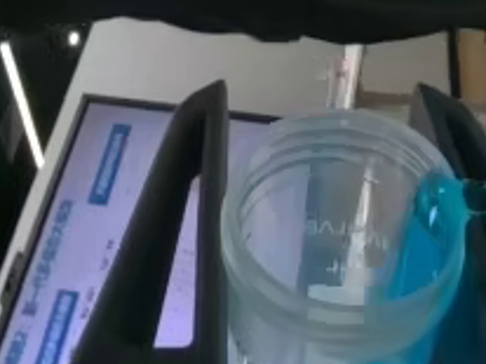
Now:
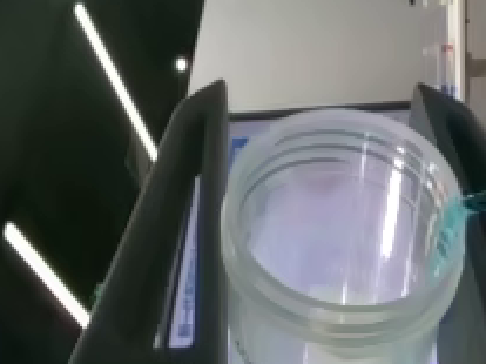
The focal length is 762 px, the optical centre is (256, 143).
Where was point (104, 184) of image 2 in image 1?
out of view
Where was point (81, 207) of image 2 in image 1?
out of view
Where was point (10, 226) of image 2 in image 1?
out of view
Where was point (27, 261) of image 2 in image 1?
out of view
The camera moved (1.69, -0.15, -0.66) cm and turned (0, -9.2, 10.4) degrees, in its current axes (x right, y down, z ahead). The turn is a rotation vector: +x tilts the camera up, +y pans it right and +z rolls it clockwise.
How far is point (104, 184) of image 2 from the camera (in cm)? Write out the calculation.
Match in image 1: out of view, so can't triangulate
Depth ≈ 558.4 cm
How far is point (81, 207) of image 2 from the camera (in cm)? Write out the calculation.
Match in image 1: out of view, so can't triangulate
Depth ≈ 534.8 cm
